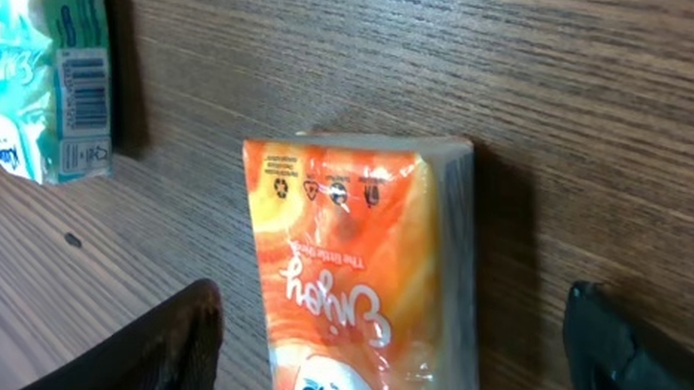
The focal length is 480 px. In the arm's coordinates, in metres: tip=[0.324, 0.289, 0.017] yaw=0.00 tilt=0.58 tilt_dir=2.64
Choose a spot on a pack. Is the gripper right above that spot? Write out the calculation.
Pack: pixel (361, 261)
Spot straight below the gripper: (391, 303)
Gap right in the image ≈ -0.008 m
Gap up in the image ≈ 0.007 m
Image right, in the arm's axes = (cos(yaw), sin(yaw)) = (cos(0.00), sin(0.00)) = (1.000, 0.000)
Image up, in the arm's axes = (-sin(yaw), cos(yaw)) = (0.000, 1.000)
Move = gap right × image right + gap up × image up = -0.008 × (1.000, 0.000) + 0.007 × (0.000, 1.000) = (-0.008, 0.007) m
New position = tip + move = (0.324, 0.289) + (-0.008, 0.007) = (0.316, 0.296) m
Length of the move = √((-0.008)² + 0.007²) = 0.011 m
Lined up (within 0.02 m)? 0.011 < 0.02, so yes
